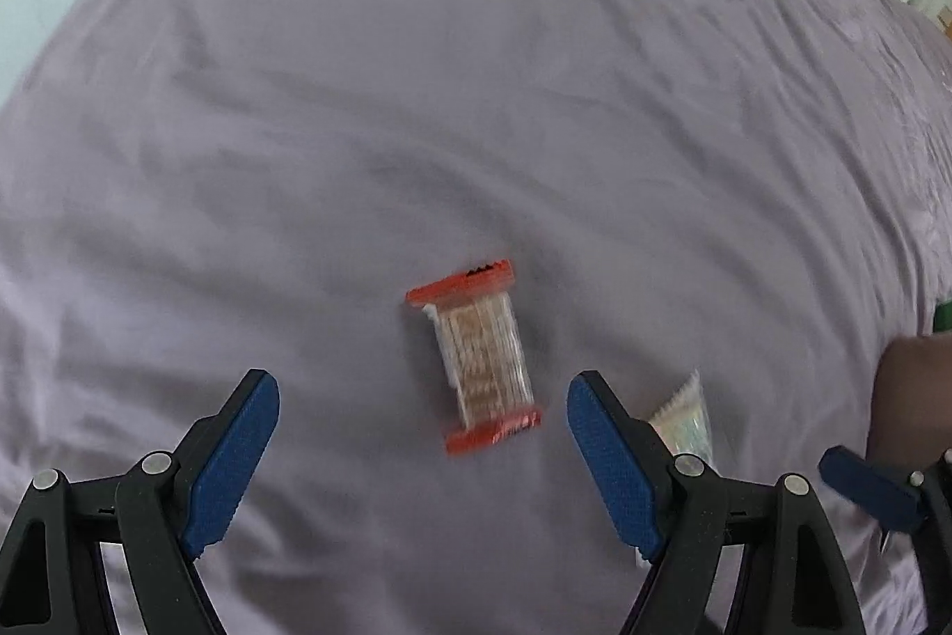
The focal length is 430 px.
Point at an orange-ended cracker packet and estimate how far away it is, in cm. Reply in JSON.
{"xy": [477, 356], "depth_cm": 13.7}
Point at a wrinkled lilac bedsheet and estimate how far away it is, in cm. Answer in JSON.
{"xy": [348, 70], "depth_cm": 17.8}
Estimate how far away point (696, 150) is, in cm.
17.3
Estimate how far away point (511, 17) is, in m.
0.196
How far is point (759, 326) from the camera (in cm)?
14.6
